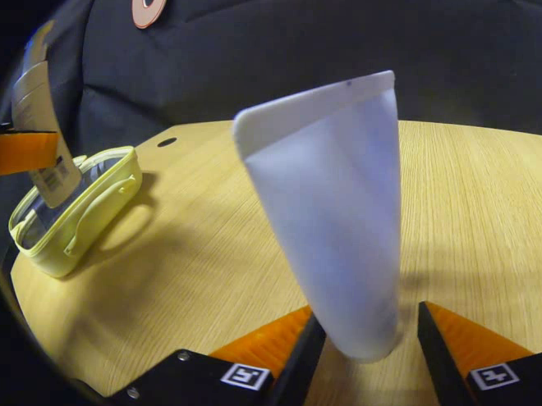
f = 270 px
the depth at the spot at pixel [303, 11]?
35.6 cm

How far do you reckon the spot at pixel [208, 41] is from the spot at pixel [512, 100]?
64.6 cm

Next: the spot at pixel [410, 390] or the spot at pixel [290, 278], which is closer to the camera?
the spot at pixel [410, 390]

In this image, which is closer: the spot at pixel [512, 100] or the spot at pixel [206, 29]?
the spot at pixel [512, 100]

